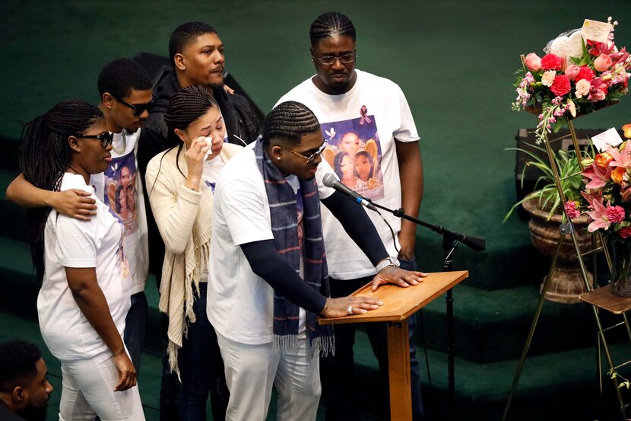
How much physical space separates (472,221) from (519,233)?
0.34 m

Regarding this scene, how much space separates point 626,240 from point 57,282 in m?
2.17

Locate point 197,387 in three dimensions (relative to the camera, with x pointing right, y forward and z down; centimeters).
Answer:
(-45, 705, 67)

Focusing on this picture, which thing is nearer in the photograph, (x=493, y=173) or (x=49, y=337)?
(x=49, y=337)

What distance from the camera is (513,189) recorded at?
10.4 metres

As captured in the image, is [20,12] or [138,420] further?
[20,12]

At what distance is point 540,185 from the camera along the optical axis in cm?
959

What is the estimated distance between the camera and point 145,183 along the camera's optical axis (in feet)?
22.6

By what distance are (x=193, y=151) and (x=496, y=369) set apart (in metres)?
2.84

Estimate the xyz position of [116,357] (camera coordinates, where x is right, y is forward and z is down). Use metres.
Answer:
(-0.66, 6.17, 0.49)

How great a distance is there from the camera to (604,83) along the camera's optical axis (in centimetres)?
687

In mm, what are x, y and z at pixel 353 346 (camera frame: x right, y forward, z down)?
(193, 9344, 684)

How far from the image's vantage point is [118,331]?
244 inches

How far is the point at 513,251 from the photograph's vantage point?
9305mm

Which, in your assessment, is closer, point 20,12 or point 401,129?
point 401,129

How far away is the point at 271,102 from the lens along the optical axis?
1227cm

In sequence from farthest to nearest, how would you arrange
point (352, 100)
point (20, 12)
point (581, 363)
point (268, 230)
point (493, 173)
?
point (20, 12) > point (493, 173) > point (581, 363) > point (352, 100) > point (268, 230)

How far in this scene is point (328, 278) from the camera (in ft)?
21.2

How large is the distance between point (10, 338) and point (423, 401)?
2590 mm

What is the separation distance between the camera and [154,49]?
14289mm

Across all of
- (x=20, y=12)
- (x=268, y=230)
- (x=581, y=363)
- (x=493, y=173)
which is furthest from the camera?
(x=20, y=12)

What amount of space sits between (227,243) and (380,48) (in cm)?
824

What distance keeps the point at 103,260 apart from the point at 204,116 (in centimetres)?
75
